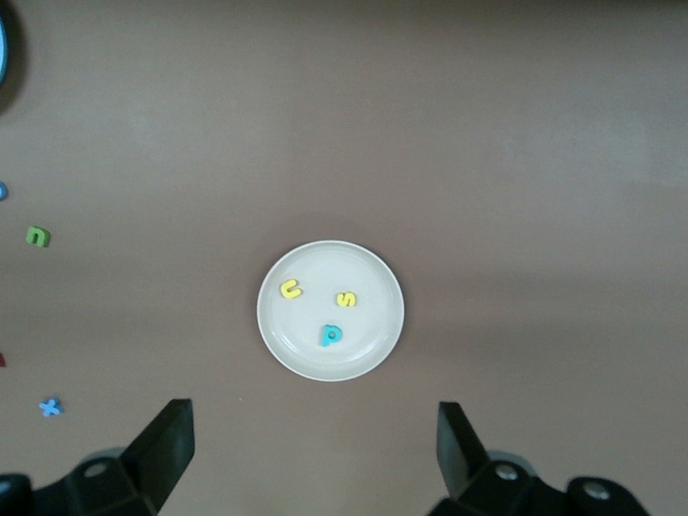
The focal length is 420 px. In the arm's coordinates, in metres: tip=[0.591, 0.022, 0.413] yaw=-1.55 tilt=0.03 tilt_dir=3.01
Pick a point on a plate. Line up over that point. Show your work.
Plate: pixel (330, 300)
Spot straight below the gripper: (337, 260)
Gap right in the picture ≈ -0.010 m
Gap up in the picture ≈ -0.056 m
Picture right, in the arm's axes = (cos(yaw), sin(yaw)) = (cos(-1.55), sin(-1.55)) = (0.021, -1.000)
Picture up, in the arm's axes = (-sin(yaw), cos(yaw)) = (1.000, 0.021)
Move = gap right · picture right + gap up · picture up = -0.010 · (0.021, -1.000) + (-0.056) · (1.000, 0.021) = (-0.056, 0.009) m
Target = tip + move = (0.591, 0.022) + (-0.056, 0.009) = (0.535, 0.031) m
Length of the move = √((-0.056)² + 0.009²) = 0.057 m
Lined up to begin with (within 0.02 m)? 0.057 ≥ 0.02, so no
